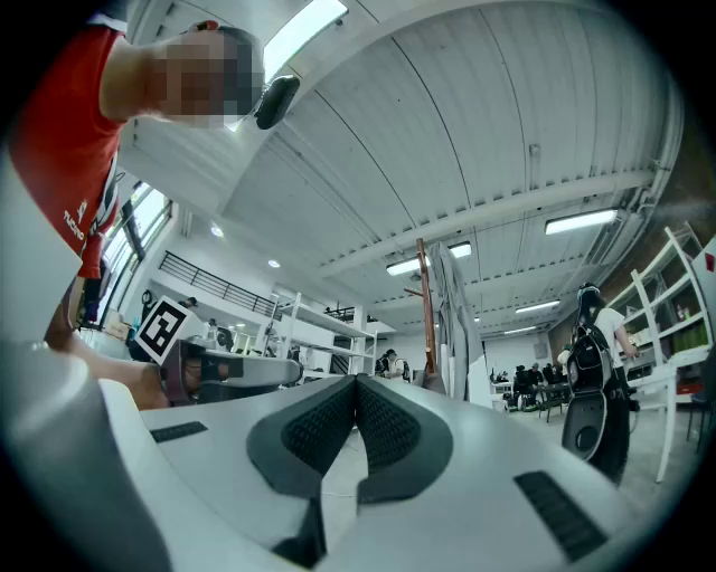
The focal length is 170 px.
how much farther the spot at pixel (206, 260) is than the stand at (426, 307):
2.47 meters.
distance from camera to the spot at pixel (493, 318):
4.35 meters.
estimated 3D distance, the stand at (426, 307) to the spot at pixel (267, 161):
2.01 meters.
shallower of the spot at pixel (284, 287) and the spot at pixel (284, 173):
The spot at pixel (284, 173).
